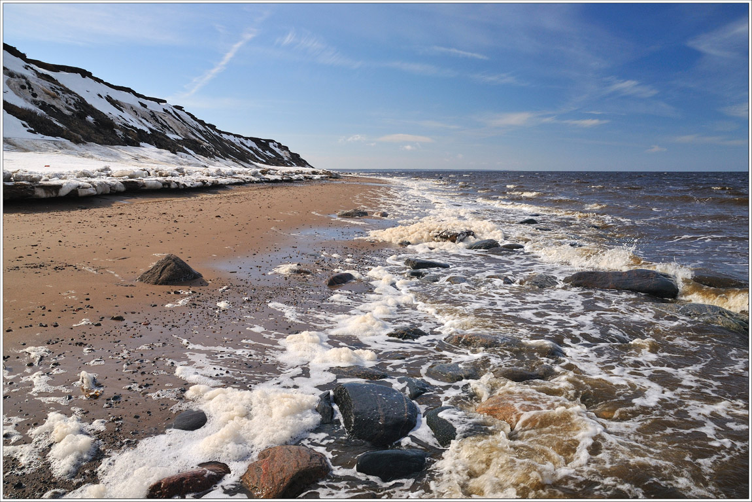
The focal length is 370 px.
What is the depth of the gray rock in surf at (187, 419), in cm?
300.0
